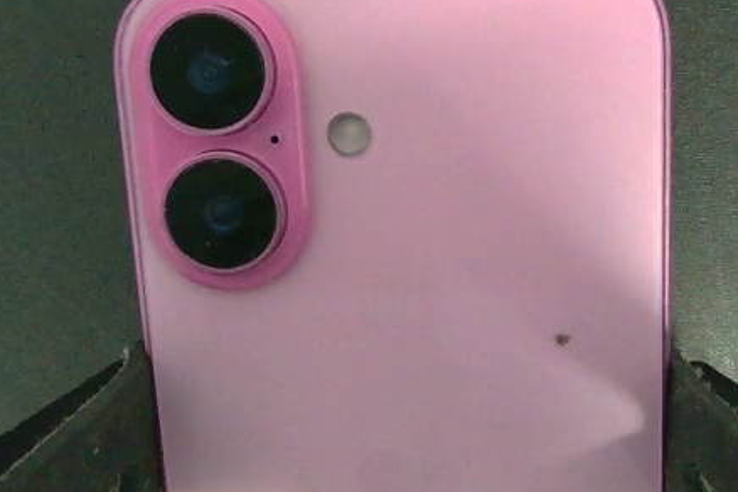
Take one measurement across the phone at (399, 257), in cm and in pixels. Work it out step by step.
Real span ≈ 6.8 cm
Endpoints: (137, 257), (668, 257)
Span in the image = 668 - 137 = 531 px
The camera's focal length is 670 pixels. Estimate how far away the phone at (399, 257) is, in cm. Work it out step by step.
Depth = focal length * real span / span in the image = 670 * 6.8 / 531 = 8.6 cm
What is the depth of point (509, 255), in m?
0.083
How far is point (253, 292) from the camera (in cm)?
8.4
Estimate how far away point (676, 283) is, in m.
0.094
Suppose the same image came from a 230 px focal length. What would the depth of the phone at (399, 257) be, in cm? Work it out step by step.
Depth = focal length * real span / span in the image = 230 * 6.8 / 531 = 2.9 cm
